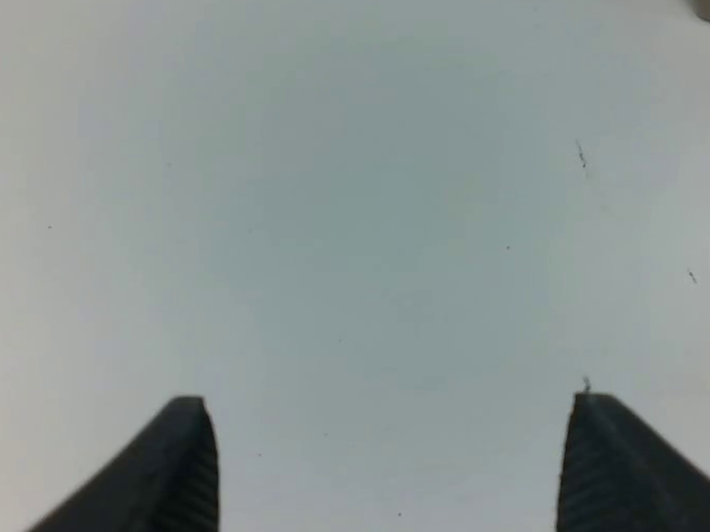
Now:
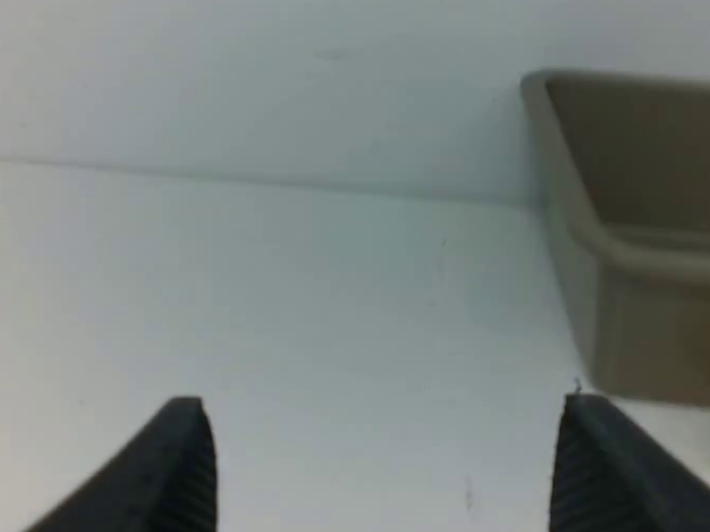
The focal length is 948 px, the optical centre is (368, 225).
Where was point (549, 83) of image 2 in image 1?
out of view
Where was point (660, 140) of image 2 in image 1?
out of view
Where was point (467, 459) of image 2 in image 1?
[574, 123]
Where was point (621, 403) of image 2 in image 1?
out of view
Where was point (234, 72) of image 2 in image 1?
out of view
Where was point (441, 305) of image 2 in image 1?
out of view
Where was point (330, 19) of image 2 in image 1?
out of view
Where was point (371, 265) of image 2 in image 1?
out of view
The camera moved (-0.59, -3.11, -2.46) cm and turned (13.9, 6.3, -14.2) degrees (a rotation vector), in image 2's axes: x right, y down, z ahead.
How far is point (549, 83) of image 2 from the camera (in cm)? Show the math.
Same point in image 1: out of view, so can't triangulate
Depth by eye ≈ 55.1 cm
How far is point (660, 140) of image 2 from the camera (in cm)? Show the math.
Same point in image 1: out of view, so can't triangulate
Depth by eye ≈ 56.8 cm
